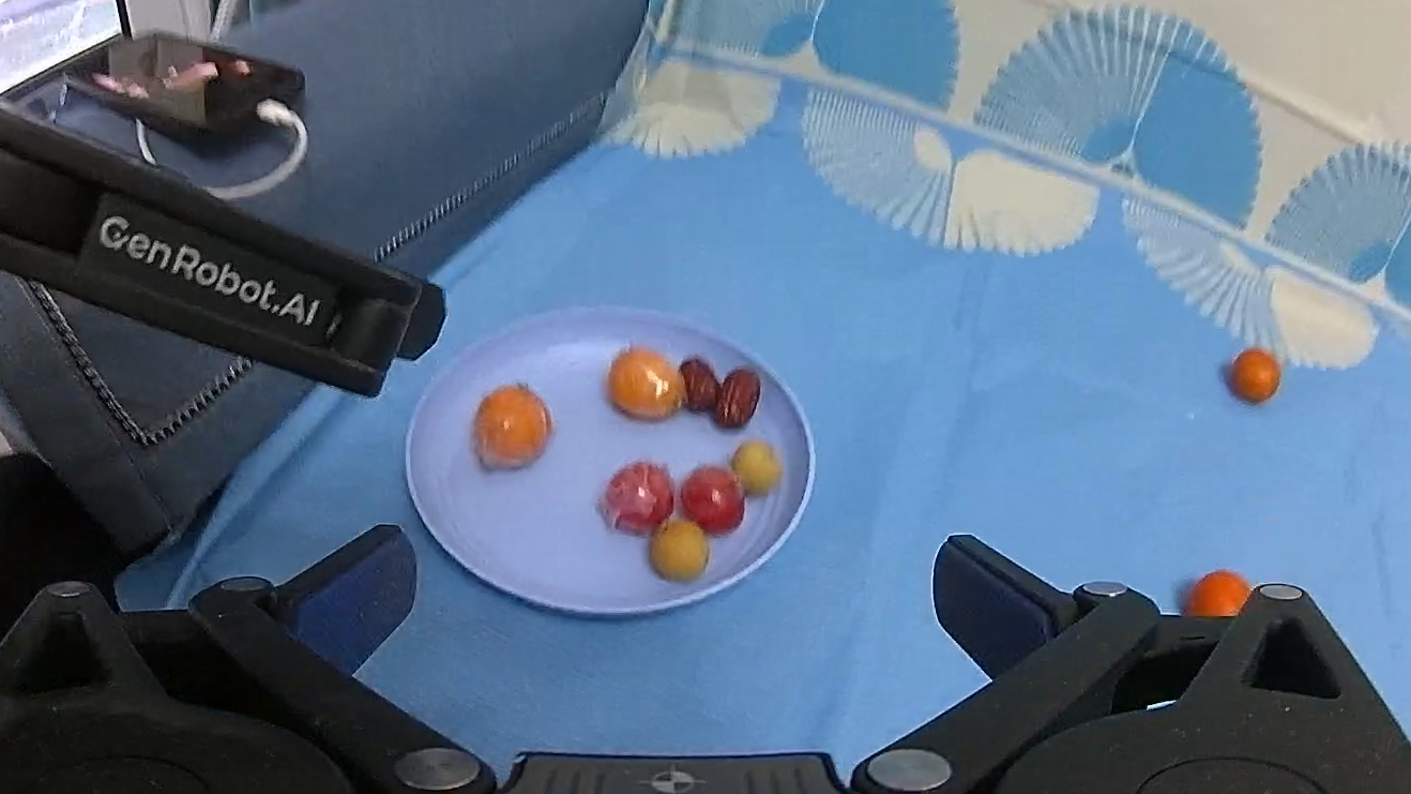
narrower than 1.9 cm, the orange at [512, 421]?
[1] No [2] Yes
1
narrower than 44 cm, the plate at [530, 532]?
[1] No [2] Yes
2
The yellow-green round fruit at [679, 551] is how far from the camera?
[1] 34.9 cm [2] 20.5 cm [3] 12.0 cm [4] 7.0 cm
1
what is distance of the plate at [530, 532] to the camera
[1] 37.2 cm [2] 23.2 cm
1
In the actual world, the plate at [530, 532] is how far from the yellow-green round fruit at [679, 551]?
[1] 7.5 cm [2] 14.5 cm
1
